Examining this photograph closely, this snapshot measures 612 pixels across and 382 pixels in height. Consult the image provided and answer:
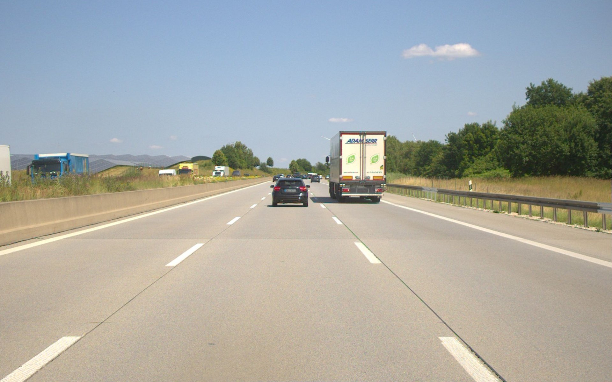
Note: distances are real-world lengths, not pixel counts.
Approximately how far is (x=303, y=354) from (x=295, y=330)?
1.37 m

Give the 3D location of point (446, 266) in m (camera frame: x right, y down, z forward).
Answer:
(2.42, 1.35, 18.61)

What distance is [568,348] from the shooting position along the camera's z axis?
9.79 meters

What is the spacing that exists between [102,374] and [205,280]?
7.56 meters

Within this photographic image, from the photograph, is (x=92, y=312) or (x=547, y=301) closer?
(x=92, y=312)

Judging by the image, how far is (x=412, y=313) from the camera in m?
12.2

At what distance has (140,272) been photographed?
17712 millimetres

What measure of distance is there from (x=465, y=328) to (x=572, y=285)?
489 centimetres

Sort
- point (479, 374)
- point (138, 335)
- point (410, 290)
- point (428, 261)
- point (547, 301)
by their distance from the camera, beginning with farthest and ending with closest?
point (428, 261), point (410, 290), point (547, 301), point (138, 335), point (479, 374)

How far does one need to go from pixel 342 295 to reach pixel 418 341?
389cm

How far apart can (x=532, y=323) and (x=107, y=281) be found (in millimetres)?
6796

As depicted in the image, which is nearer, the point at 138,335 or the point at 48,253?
the point at 138,335

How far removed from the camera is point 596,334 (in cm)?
1071

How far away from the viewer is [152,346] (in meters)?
9.85

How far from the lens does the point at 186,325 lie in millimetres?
11293

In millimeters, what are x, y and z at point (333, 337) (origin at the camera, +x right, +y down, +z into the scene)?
(282, 1426, 10414)

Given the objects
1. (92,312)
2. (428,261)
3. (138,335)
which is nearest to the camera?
(138,335)

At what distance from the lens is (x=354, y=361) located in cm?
903

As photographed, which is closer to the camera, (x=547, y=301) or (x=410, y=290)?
(x=547, y=301)

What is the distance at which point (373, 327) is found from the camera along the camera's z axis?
36.4 ft

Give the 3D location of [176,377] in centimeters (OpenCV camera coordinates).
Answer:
(-98, 145, 838)

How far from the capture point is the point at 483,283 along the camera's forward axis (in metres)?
15.7

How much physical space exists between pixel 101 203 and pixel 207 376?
1045 inches
